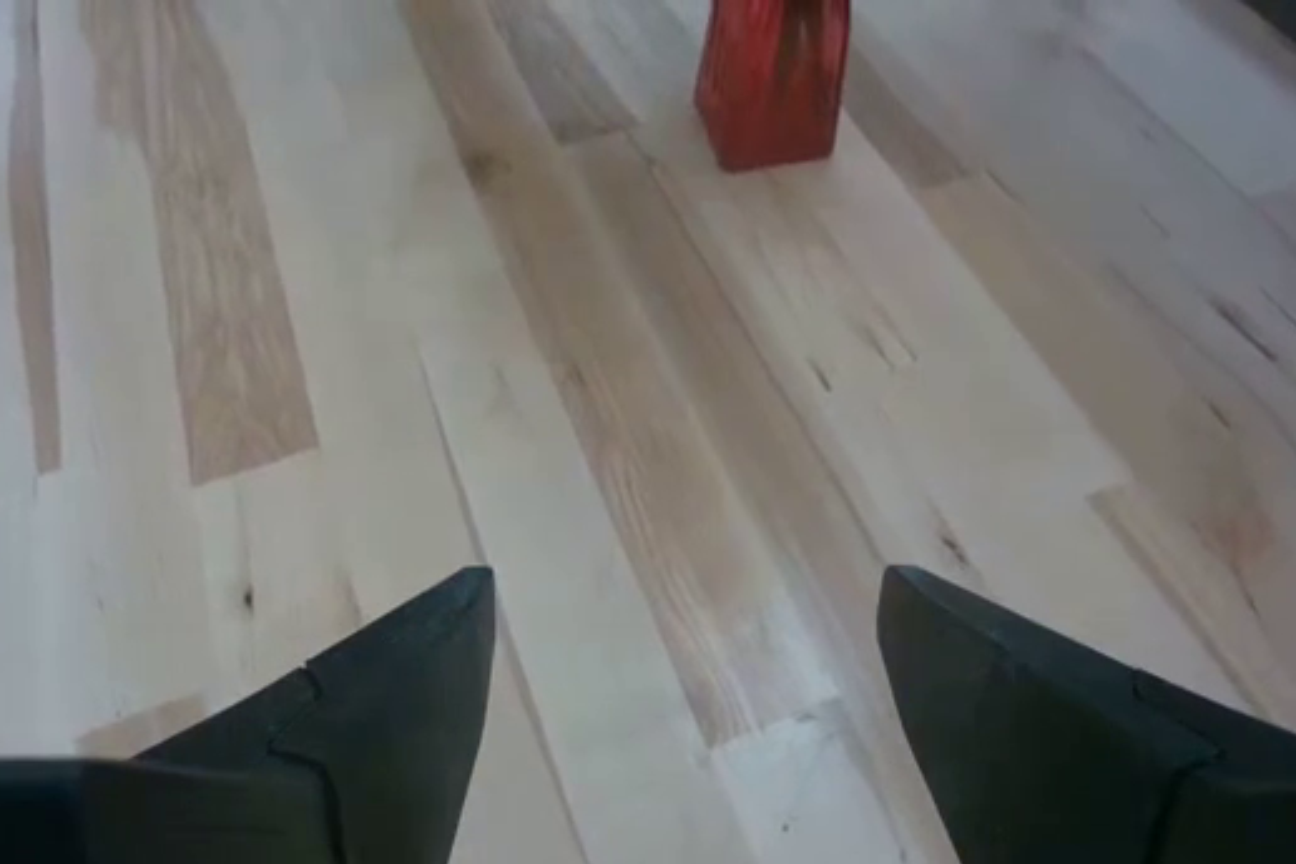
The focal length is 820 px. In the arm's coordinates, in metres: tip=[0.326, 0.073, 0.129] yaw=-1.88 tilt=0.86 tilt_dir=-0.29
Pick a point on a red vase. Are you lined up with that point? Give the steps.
Red vase: at (777, 38)
Spot straight below the gripper: (656, 761)
Error right in the picture ~ 0.053 m
Error up in the picture ~ 0.265 m
Picture right, in the arm's axes = (cos(yaw), sin(yaw)) = (cos(-1.88), sin(-1.88)) = (-0.304, -0.953)
Picture up, in the arm's axes = (-sin(yaw), cos(yaw)) = (0.953, -0.304)
Move = error right * picture right + error up * picture up = 0.053 * (-0.304, -0.953) + 0.265 * (0.953, -0.304) = (0.236, -0.131) m
Target = tip + move = (0.326, 0.073) + (0.236, -0.131) = (0.562, -0.058) m
Length of the move = sqrt(0.236**2 + (-0.131)**2) = 0.270 m
Lined up (within 0.02 m)? 0.270 >= 0.02, so no
